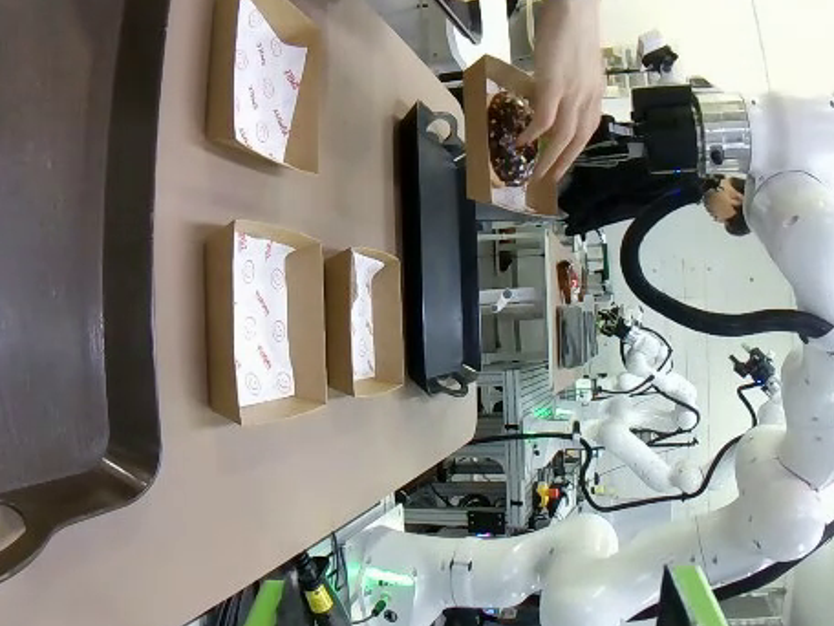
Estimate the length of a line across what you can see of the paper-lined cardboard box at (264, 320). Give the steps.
True size ≈ 15.7 cm
Edges: (262, 223), (268, 421)
Size in the image = √((268 − 262)² + (421 − 223)²) = 198 px
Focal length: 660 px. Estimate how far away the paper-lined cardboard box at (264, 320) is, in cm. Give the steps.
Distance = focal length × true size / size in the image = 660 × 15.7 / 198 = 52.3 cm
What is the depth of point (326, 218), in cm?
62.4
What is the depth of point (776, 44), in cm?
372.0
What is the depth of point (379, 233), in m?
0.754
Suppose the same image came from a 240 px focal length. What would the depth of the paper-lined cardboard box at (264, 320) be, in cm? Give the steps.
Distance = focal length × true size / size in the image = 240 × 15.7 / 198 = 19.0 cm
